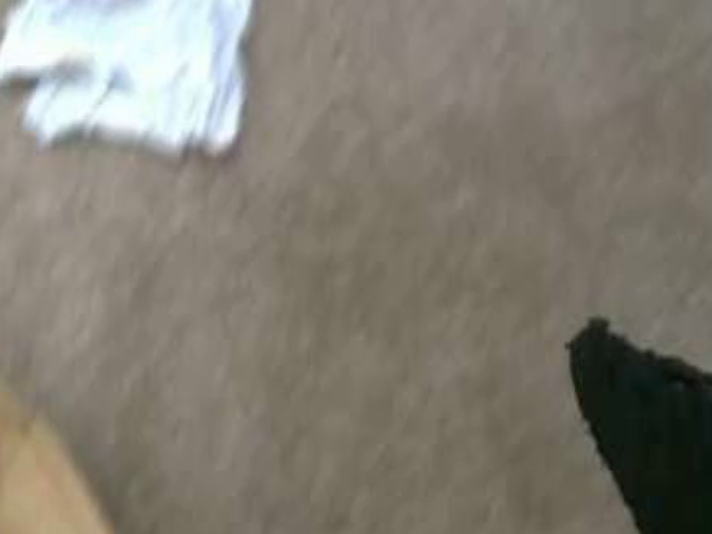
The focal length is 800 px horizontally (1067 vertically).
Say the depth of the point at (160, 332). Give it in mm. No need to be exact.
It's 286 mm away.
Find the real distance, not the image one, between the point at (446, 56) and the point at (121, 17). Give it in mm. No need to be exact.
~141 mm
Estimate, in the real 3D scene, the distance from the point at (413, 430) to the point at (160, 332). Give it in mm. No need to be exact.
95 mm or so.
How far from the camera would you say the point at (413, 430) is, in mm? No need to be exact.
Depth: 274 mm.
Is the point at (446, 56) nearer to the camera than the point at (75, 498), or the other way round?
The nearer one is the point at (75, 498).
What's the depth of the point at (533, 12) in this frame, in mm? No need to be exact.
The depth is 360 mm.
